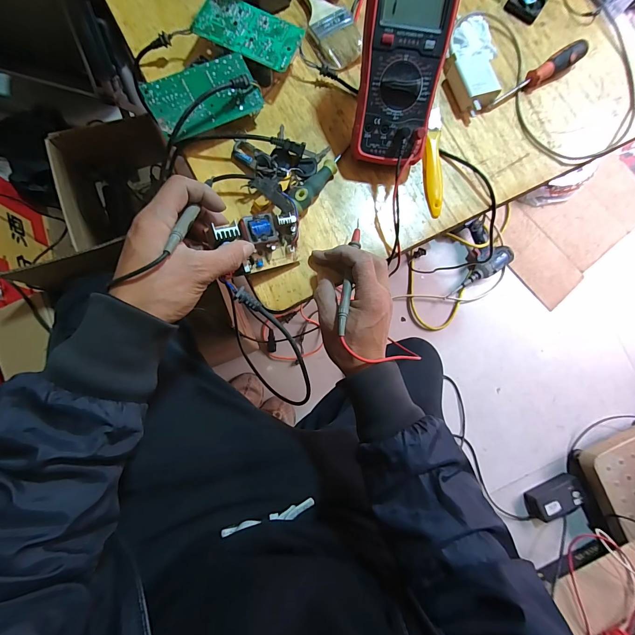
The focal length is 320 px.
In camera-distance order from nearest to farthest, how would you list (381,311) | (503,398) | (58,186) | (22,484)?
1. (22,484)
2. (381,311)
3. (58,186)
4. (503,398)

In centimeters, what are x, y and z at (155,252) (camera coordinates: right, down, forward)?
(-13.0, -5.2, 26.1)

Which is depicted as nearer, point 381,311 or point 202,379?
point 381,311

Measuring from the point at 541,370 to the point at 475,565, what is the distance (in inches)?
33.85

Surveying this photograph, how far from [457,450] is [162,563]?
0.332 metres

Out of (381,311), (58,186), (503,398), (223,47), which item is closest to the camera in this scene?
(381,311)

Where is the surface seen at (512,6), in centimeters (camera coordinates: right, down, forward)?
(28.3, -45.2, 47.1)

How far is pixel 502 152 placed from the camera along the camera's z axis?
1.432 ft

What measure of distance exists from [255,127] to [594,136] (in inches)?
18.21

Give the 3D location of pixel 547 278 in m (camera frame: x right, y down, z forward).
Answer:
(0.705, -0.121, 0.996)

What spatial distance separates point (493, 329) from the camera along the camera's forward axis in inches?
38.08

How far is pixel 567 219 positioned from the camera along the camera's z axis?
1012 mm

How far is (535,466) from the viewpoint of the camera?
0.901 m

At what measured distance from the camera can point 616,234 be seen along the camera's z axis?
1.028m

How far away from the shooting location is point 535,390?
3.107 ft

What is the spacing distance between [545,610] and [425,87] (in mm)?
499

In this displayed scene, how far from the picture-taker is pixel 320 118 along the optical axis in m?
0.420

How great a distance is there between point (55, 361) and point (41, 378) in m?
0.015

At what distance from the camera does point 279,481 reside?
419 millimetres

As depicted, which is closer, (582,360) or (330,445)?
(330,445)

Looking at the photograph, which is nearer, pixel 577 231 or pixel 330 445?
pixel 330 445

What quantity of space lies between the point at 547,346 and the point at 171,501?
105.6 cm

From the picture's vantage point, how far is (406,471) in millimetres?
305
